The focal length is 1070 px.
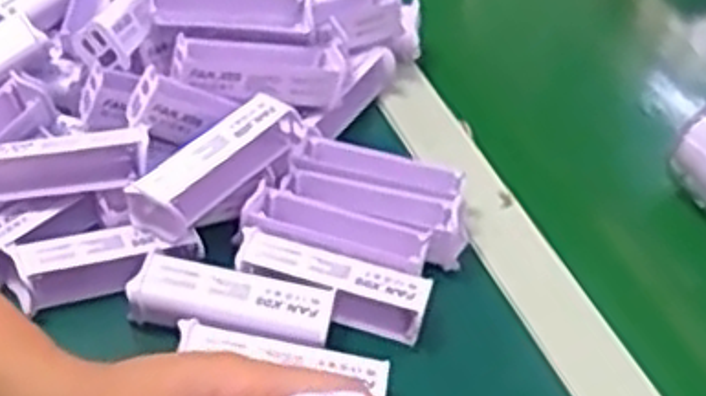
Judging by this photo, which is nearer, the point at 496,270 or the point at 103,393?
the point at 103,393

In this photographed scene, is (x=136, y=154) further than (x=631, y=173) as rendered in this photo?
No

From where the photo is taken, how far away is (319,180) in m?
0.611

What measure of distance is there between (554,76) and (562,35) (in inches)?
3.42

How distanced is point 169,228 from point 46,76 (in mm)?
176

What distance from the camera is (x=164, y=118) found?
1.976 feet

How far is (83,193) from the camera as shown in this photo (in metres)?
0.584

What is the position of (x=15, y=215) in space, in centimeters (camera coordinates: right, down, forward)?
(-18.5, 0.9, 56.9)

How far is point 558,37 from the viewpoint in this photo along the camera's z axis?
247.4 cm

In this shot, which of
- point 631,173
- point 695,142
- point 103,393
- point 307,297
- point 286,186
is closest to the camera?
point 103,393

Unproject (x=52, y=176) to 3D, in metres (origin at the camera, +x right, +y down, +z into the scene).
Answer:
(-0.165, -0.012, 0.574)

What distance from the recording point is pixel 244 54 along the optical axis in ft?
2.090

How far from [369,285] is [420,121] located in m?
0.191

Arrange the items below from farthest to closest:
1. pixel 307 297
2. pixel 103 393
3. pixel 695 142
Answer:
pixel 695 142 → pixel 307 297 → pixel 103 393

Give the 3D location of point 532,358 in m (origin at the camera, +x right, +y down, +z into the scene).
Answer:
(0.089, 0.082, 0.563)

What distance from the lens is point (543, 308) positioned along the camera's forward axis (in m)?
0.594

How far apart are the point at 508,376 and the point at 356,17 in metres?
0.275

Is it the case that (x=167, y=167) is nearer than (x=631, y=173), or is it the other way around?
(x=167, y=167)

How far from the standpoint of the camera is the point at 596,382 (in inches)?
21.94

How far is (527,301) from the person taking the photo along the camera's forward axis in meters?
0.597

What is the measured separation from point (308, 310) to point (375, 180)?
109mm

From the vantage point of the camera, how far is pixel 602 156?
96.66 inches

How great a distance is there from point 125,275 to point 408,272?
14.7 centimetres
